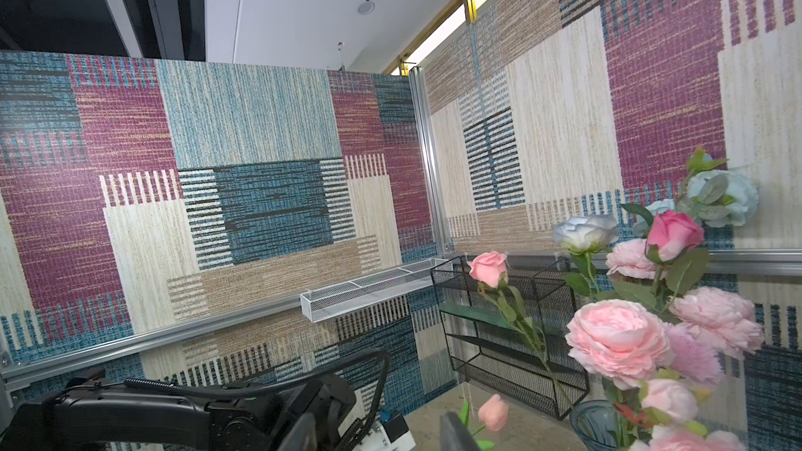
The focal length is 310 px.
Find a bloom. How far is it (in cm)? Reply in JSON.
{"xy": [617, 338], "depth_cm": 27.1}
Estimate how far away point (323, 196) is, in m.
0.845
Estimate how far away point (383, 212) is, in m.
0.935
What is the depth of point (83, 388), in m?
0.382
